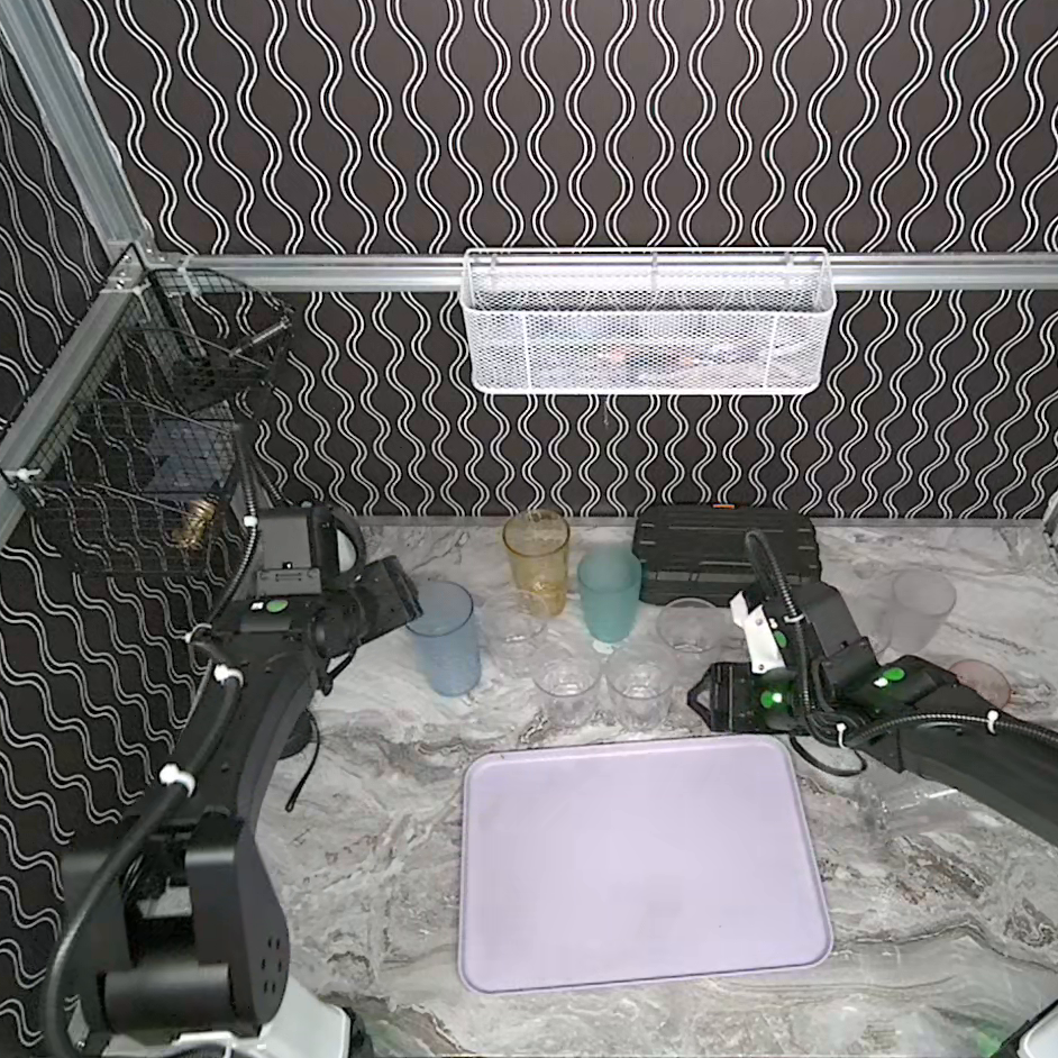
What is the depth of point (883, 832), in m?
0.90
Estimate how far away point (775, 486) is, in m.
1.22
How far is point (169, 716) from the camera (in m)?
1.03
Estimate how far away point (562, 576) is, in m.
1.06
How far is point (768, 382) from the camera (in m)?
0.93
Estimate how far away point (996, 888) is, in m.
0.89
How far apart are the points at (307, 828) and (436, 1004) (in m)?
0.25
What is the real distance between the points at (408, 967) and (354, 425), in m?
0.70
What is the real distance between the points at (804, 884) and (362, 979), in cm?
46.4
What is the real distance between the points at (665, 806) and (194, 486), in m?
0.61
